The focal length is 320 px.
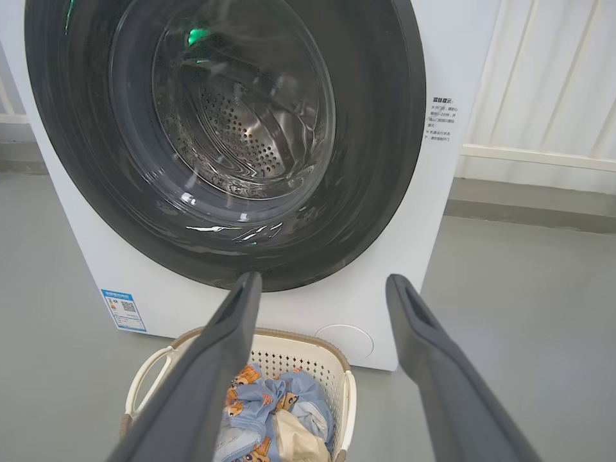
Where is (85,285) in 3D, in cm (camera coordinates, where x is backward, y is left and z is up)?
(-77.2, 54.4, -13.2)

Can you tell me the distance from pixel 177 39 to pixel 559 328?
2.931 feet

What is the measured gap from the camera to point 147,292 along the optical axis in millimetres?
560

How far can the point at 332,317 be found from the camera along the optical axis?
1.710 feet

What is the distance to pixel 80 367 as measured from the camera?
22.89 inches

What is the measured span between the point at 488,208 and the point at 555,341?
554 mm

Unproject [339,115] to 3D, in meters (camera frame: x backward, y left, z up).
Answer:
(-0.340, -0.032, 0.123)

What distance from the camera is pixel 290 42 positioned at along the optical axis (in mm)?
345

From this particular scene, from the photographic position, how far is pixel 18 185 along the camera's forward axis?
1.264 m

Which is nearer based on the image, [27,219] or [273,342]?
[273,342]

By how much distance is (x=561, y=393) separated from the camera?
21.84 inches

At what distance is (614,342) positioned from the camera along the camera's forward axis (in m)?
0.653

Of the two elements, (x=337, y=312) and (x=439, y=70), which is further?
(x=337, y=312)

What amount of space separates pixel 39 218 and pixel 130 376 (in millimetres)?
798

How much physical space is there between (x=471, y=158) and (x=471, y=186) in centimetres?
11.1

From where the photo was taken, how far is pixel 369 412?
20.62 inches

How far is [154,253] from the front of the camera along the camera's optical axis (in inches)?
18.32

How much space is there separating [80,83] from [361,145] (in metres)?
0.340

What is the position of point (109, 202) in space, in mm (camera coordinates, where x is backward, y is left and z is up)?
(-440, 275, 39)

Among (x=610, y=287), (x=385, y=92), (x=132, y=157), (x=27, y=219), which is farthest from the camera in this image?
(x=27, y=219)

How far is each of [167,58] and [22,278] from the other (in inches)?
29.63

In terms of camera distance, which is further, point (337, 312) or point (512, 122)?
point (512, 122)

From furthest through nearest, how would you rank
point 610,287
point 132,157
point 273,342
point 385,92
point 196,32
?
point 610,287, point 273,342, point 132,157, point 196,32, point 385,92
